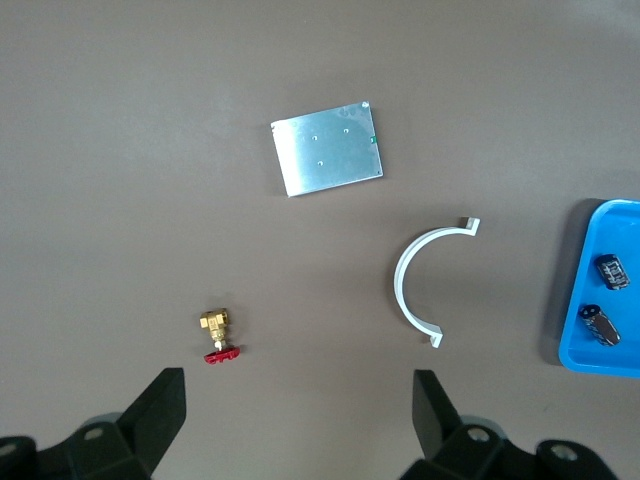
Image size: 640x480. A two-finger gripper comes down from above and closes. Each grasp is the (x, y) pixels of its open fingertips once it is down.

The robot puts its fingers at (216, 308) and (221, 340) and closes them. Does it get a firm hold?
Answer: No

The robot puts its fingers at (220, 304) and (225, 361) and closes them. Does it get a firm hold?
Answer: Yes

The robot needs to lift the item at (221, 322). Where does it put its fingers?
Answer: [[204, 340], [238, 332]]

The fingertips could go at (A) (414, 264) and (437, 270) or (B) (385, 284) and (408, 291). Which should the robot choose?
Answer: B

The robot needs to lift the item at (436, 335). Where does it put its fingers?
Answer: [[388, 265], [408, 270]]

